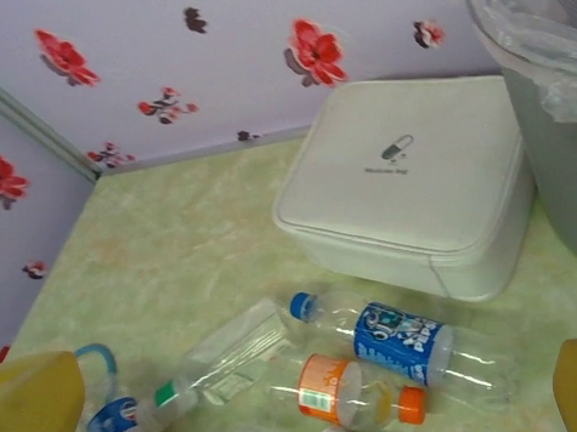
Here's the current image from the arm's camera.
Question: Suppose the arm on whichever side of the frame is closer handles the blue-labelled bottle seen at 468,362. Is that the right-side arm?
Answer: Yes.

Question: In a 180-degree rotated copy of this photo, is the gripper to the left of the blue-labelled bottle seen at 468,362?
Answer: No.

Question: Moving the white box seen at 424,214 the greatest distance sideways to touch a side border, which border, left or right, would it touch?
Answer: Left.

